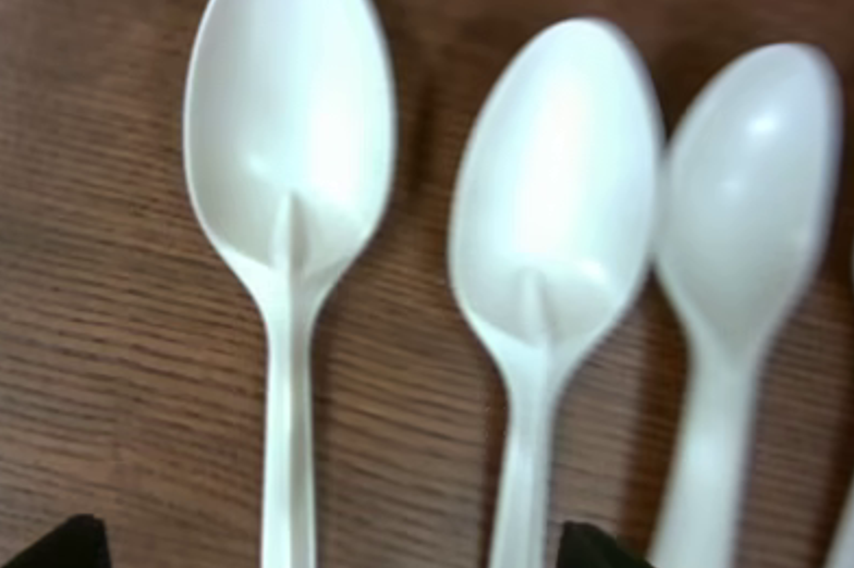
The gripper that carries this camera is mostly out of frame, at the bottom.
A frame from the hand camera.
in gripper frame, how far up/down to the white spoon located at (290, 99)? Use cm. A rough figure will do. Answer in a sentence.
The up/down offset of the white spoon located at (290, 99) from the tool axis, in gripper coordinates, is 5 cm up.
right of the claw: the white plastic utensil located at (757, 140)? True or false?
true
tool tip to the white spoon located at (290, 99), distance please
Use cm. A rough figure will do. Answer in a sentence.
Measured from the fingertips, the white spoon located at (290, 99) is 8 cm away.
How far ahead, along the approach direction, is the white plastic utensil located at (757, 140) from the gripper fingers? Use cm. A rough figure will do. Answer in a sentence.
In the pointing direction, the distance still to close between the jaws and the white plastic utensil located at (757, 140) is 5 cm.
